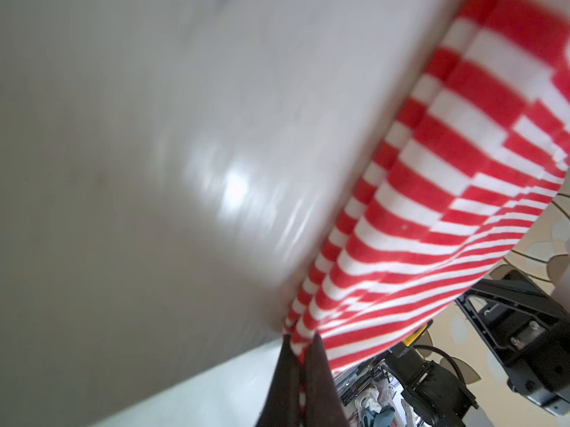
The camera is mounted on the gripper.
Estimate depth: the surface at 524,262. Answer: 53.5 cm
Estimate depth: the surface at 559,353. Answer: 18.4 cm
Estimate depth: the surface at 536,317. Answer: 19.1 cm
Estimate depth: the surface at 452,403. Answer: 38.6 cm
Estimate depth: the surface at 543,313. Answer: 19.0 cm
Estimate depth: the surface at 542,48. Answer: 4.2 cm
